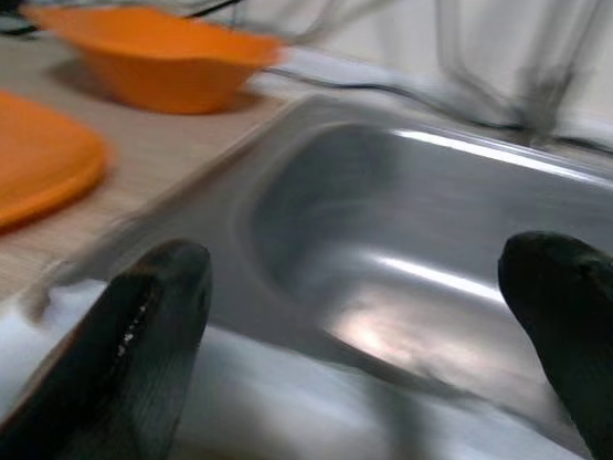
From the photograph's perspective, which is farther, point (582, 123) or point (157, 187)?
point (582, 123)

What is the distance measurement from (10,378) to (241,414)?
69 mm

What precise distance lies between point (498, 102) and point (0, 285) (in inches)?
21.50

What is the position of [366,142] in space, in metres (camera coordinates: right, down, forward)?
(0.064, -0.095, 0.471)

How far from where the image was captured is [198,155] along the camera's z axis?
30.9cm

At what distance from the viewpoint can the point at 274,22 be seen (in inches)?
22.30

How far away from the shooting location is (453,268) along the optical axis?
0.526 m

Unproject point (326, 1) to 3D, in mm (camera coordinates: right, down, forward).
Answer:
(24, -281, 536)

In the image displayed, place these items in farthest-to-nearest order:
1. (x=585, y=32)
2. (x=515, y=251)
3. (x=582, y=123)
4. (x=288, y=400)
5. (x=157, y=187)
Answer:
1. (x=582, y=123)
2. (x=585, y=32)
3. (x=157, y=187)
4. (x=288, y=400)
5. (x=515, y=251)

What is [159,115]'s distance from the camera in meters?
0.358

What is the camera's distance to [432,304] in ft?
1.665

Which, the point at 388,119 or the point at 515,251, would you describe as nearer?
the point at 515,251

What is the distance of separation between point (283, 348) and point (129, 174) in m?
0.157

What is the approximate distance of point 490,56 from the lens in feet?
1.703

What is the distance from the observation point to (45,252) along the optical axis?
0.616ft

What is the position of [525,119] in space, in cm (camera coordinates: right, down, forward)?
(23.8, -12.0, 46.7)

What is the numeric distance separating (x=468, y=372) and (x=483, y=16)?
40.0cm

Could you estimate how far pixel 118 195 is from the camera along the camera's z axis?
23.8 cm

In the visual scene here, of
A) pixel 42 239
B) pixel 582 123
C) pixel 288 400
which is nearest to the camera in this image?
pixel 288 400

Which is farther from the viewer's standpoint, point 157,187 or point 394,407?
point 157,187

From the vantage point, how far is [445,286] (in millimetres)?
525

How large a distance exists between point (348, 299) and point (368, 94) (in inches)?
10.24

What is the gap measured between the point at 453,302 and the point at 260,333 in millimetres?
400
